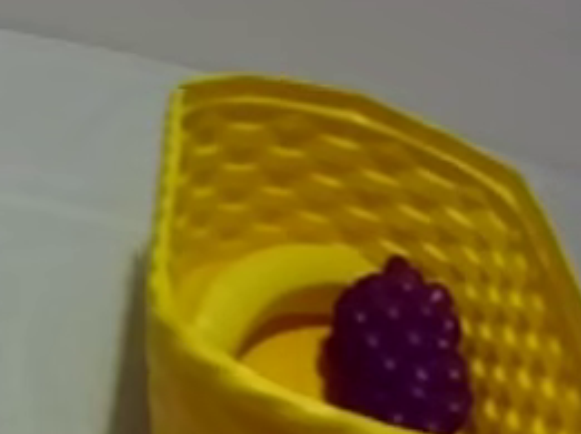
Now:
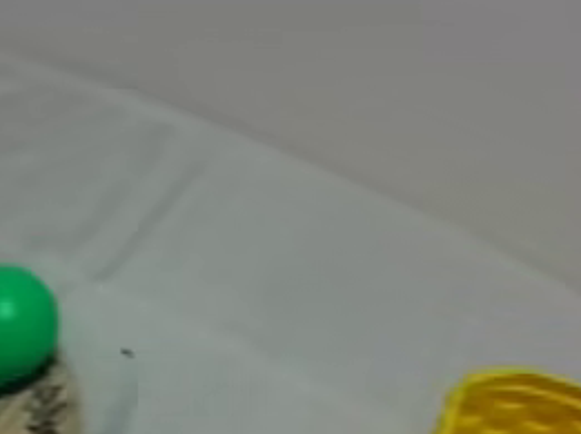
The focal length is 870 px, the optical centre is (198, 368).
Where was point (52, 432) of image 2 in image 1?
out of view
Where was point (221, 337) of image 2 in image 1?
out of view
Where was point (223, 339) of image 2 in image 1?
out of view
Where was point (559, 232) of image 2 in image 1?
[269, 41]
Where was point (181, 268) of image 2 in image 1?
out of view
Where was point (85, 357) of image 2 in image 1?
out of view
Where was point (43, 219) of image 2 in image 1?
out of view
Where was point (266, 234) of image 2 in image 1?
out of view
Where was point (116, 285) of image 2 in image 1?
out of view
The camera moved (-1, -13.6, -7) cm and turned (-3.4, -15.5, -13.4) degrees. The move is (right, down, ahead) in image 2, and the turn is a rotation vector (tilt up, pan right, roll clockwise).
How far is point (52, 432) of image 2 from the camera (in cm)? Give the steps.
Match in image 1: out of view, so can't triangulate
Depth ~ 46.4 cm
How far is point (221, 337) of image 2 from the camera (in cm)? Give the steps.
Match in image 1: out of view, so can't triangulate
Depth ~ 54.1 cm
